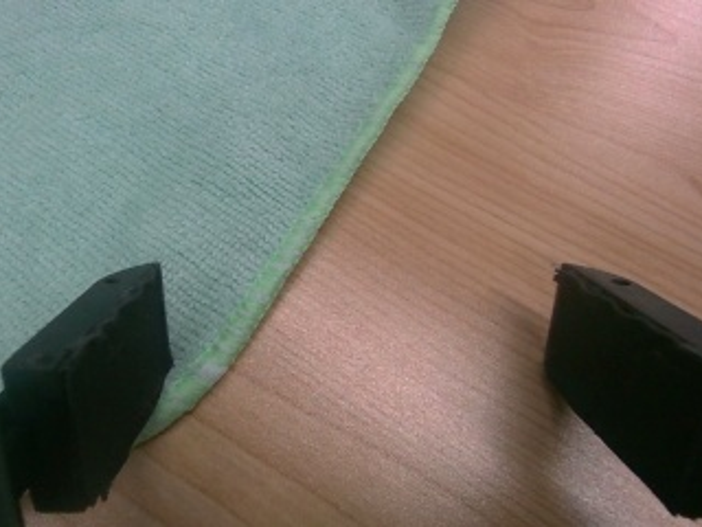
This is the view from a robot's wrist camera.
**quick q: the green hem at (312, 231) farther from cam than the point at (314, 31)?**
No

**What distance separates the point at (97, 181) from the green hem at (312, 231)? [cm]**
5.0 cm

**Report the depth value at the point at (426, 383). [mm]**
101 mm

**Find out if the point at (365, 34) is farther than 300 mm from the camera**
No

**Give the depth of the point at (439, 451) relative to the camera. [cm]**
9.6 cm

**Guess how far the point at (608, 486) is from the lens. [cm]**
9.5 cm

